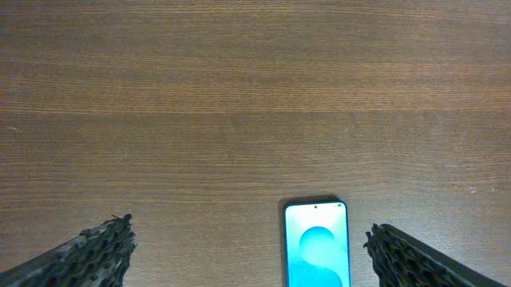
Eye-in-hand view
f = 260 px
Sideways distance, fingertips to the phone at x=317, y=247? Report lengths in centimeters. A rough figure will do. For the phone at x=317, y=247: 7 cm right.
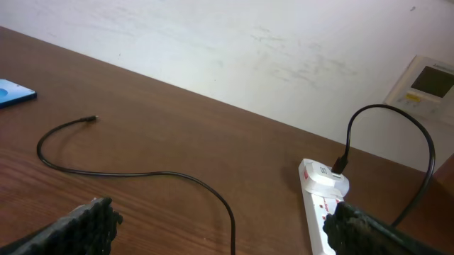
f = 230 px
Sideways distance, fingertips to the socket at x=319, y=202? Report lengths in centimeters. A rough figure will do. For the socket at x=319, y=202: 14 cm right.
